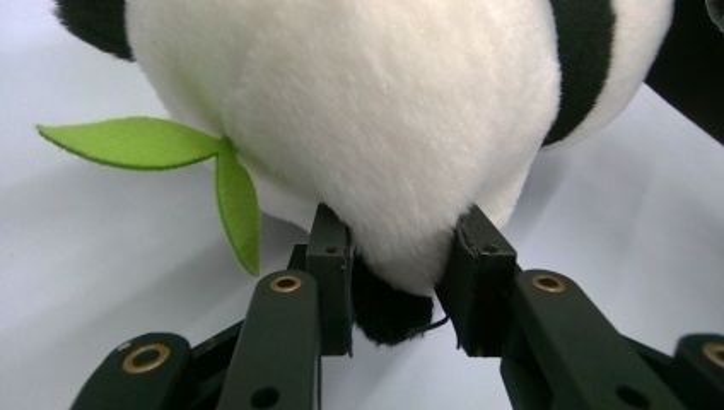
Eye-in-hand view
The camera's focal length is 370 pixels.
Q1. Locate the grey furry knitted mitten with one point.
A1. Not in view

